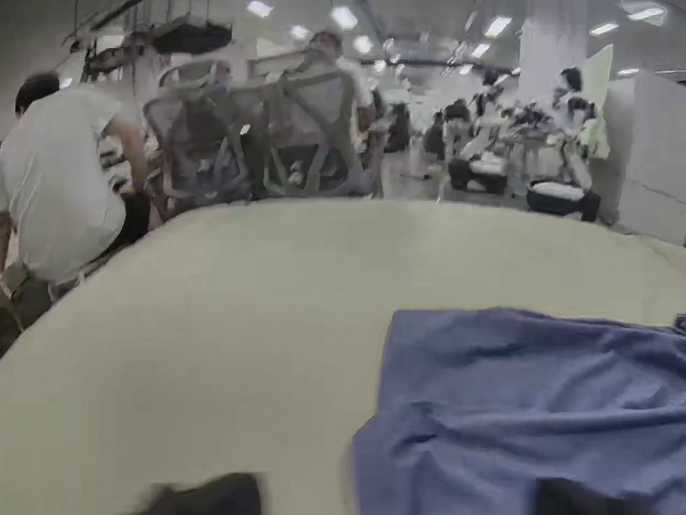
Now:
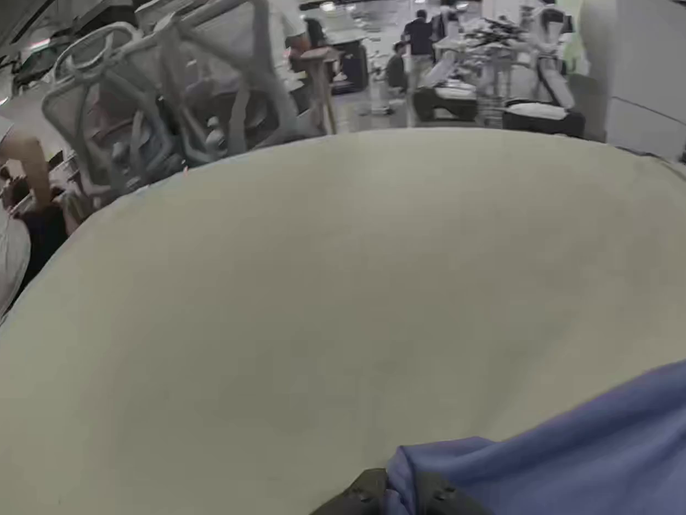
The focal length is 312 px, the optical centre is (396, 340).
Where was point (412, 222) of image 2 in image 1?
[461, 264]
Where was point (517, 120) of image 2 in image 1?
[540, 199]
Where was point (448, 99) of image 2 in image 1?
[481, 173]
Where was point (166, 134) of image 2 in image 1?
[242, 162]
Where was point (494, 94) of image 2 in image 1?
[522, 170]
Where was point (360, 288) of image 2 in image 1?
[437, 288]
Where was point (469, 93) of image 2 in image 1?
[500, 168]
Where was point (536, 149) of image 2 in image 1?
[543, 228]
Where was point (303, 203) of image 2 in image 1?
[393, 243]
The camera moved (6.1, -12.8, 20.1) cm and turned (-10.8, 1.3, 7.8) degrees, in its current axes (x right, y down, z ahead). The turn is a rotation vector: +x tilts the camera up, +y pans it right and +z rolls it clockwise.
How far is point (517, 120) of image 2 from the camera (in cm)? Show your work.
Same point in image 1: (540, 199)
Lens distortion: too large to triangulate
Depth by eye ≈ 204.8 cm
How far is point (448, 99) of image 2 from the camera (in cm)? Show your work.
Same point in image 1: (481, 173)
Lens distortion: too large to triangulate
Depth by eye ≈ 254.9 cm
